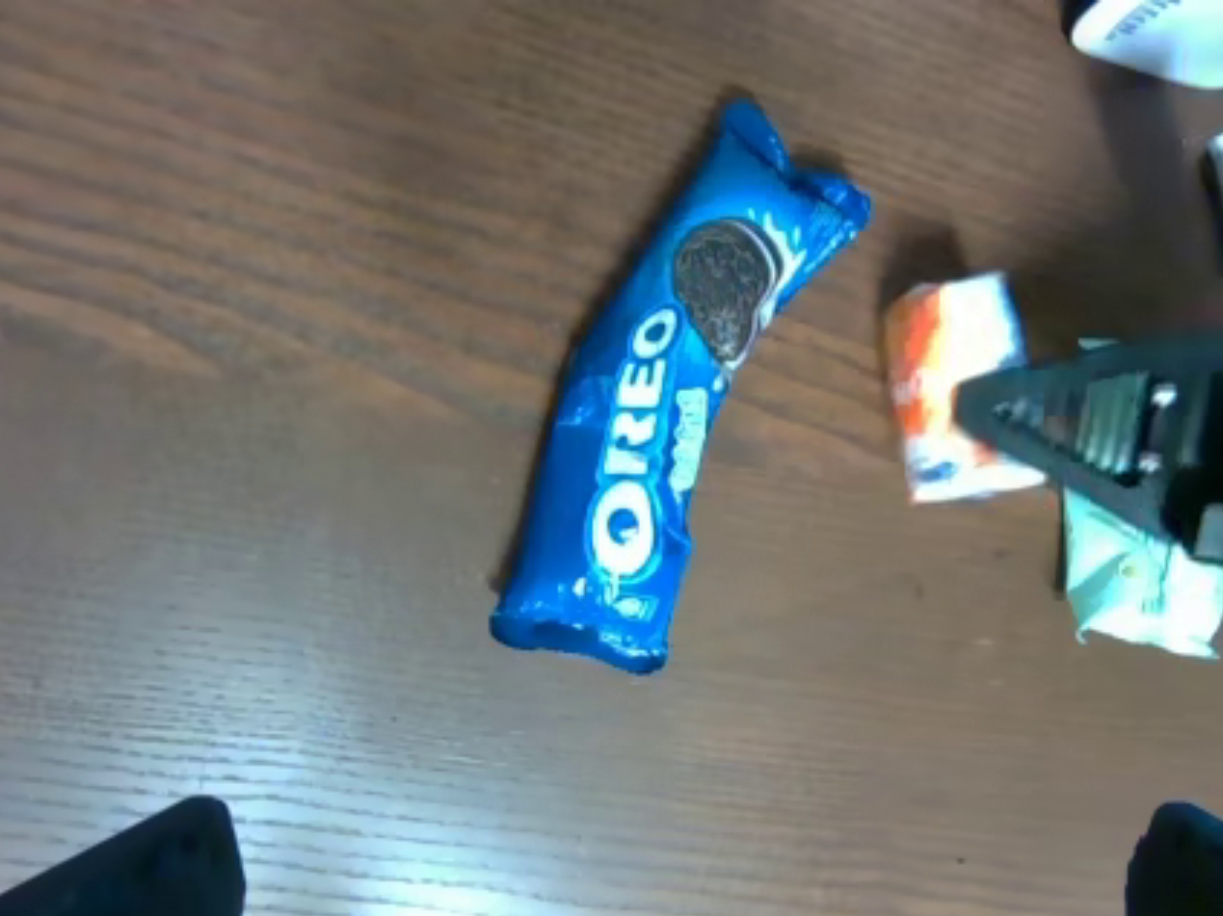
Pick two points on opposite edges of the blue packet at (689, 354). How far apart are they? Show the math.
Physical size ≈ 18.6 cm
Edges: (554, 650), (784, 148)
Apparent size = sqrt((784 - 554)^2 + (650 - 148)^2) = 552 px
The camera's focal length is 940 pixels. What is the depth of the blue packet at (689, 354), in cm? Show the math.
Distance from the camera = focal length * physical size / apparent size = 940 * 18.6 / 552 = 31.7 cm
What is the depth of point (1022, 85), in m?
0.36
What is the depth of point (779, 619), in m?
0.35
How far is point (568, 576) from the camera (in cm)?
30.0
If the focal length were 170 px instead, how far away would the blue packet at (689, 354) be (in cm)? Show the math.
Distance from the camera = focal length * physical size / apparent size = 170 * 18.6 / 552 = 5.7 cm
